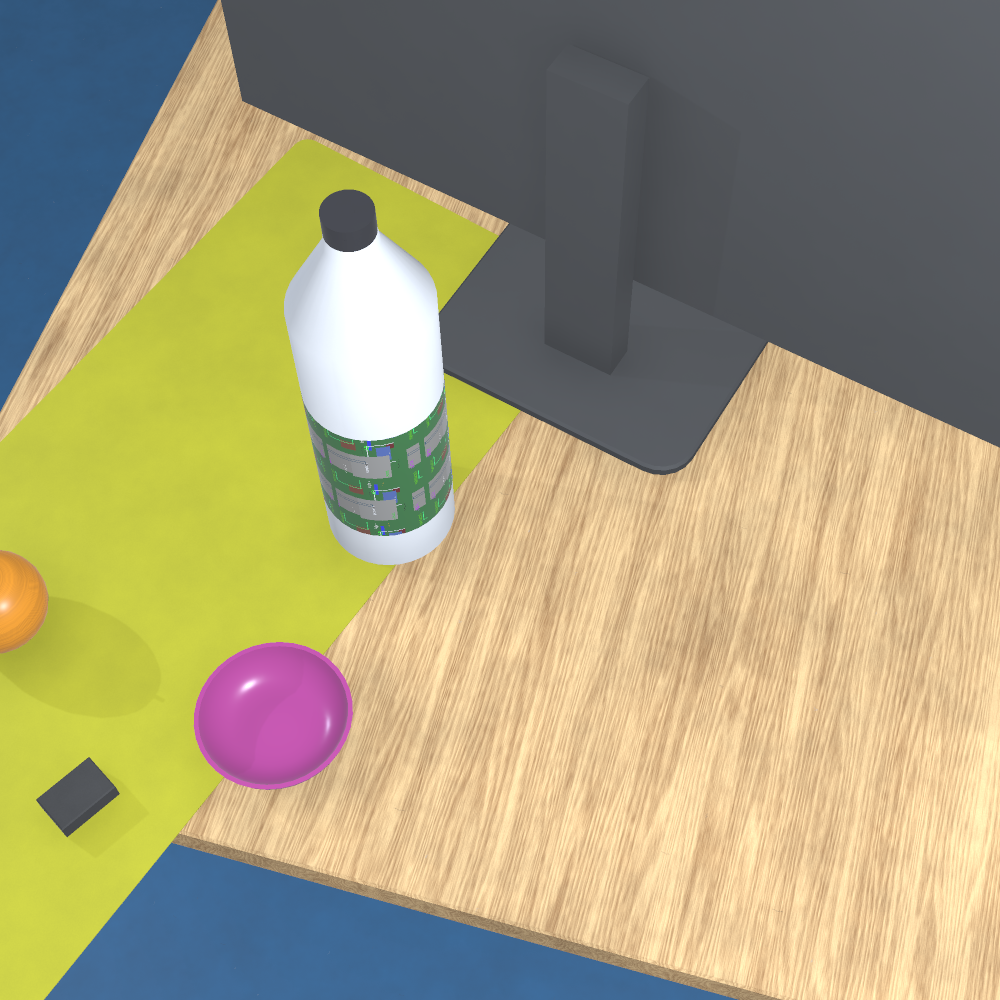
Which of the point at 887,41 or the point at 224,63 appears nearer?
the point at 887,41

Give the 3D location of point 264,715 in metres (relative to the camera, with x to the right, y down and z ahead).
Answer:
(-0.151, 0.139, 1.050)

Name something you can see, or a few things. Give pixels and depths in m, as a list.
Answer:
- monitor [679,190]: 1.019 m
- block [78,796]: 1.014 m

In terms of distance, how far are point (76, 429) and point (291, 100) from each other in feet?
0.93

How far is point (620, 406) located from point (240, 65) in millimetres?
368

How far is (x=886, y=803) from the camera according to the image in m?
1.02

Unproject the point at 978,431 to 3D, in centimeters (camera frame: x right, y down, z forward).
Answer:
(30.5, -4.4, 104.2)

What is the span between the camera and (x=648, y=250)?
108.3 centimetres

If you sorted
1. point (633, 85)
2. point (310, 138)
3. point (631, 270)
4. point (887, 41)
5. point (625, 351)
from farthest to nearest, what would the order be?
point (310, 138) → point (625, 351) → point (631, 270) → point (633, 85) → point (887, 41)

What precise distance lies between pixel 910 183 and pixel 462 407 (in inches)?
15.17

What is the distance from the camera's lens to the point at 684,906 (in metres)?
0.99

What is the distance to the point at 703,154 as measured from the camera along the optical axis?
0.98 metres

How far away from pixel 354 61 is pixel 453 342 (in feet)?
0.70

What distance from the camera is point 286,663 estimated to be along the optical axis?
3.475 ft

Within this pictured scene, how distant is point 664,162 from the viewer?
39.64 inches

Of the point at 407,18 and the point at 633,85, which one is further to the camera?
the point at 407,18

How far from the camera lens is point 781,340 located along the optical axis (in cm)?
108.0

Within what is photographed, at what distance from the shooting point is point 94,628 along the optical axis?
1089 millimetres
